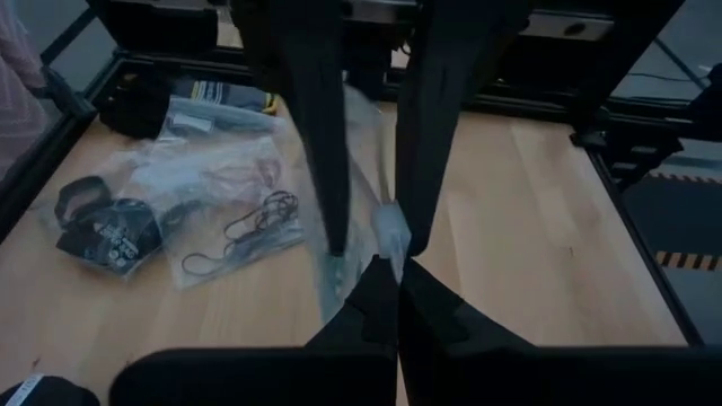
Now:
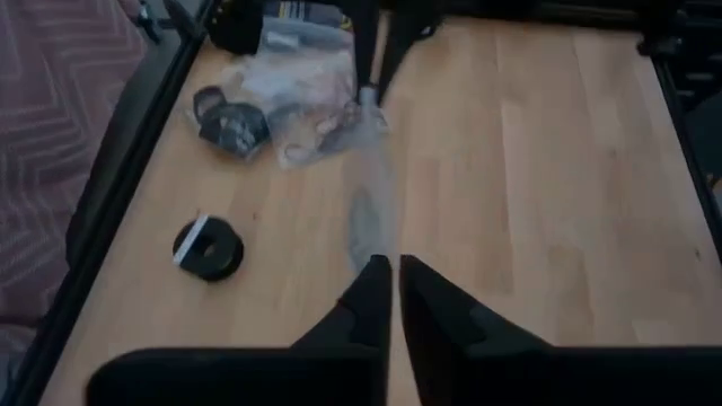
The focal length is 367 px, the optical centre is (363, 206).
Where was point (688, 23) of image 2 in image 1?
[610, 118]
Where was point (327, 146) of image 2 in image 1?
[240, 254]
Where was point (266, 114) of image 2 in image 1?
[159, 215]
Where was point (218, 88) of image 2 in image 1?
[100, 180]
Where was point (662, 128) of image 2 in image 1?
[610, 221]
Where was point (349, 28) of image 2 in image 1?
[274, 112]
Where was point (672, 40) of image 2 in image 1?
[597, 132]
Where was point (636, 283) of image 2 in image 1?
out of view
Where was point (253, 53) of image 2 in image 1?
[153, 137]
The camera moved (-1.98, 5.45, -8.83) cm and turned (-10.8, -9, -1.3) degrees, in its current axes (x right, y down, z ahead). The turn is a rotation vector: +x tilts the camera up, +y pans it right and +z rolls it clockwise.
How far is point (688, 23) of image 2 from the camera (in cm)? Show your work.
Match in image 1: (610, 118)
Lens distortion: small
Without the rotation = (610, 118) rotated by (10.8, 9, 1.3) degrees = (731, 29)
Disparity in x = 731 - 688 = 43 px
Pixels from centre = 731 - 363 = 368 px
Depth = (focal length × move right - pixels from centre × move ahead) / disparity = (367 × (-1.98) - 368 × (-8.83)) / 43 = (-726.66 - (-3249.44)) / 43 = 2522.78 / 43 = 58.7 cm
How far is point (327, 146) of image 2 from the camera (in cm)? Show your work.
Match in image 1: (240, 254)
Lens distortion: small
Without the rotation = (240, 254) rotated by (10.8, 9, 1.3) degrees = (302, 182)
Disparity in y = 182 - 146 = 36 px
Pixels from centre = 182 - 206 = -24 px
Depth = (focal length × move down - pixels from centre × move ahead) / disparity = (367 × 5.45 - (-24) × (-8.83)) / 36 = (2000.15 - 211.92) / 36 = 1788.23 / 36 = 49.7 cm
